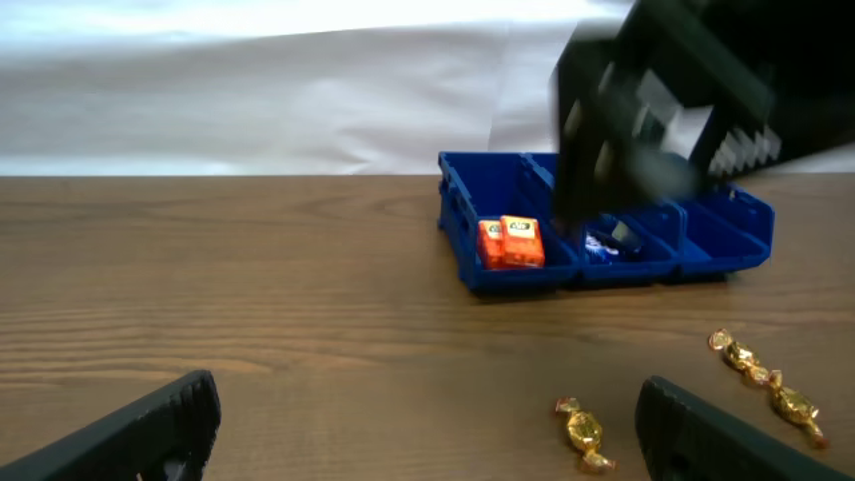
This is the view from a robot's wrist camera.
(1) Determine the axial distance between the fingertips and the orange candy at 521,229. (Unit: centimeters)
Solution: 30.3 cm
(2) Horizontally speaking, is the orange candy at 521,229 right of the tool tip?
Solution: Yes
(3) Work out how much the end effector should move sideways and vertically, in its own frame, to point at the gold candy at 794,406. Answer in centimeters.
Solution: 24.9 cm to the right and 15.9 cm down
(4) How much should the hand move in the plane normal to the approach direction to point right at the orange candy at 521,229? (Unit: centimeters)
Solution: 7.7 cm to the right and 9.7 cm down
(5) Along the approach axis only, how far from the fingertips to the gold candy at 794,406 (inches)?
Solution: 6.3 in
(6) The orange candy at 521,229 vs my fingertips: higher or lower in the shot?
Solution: Higher
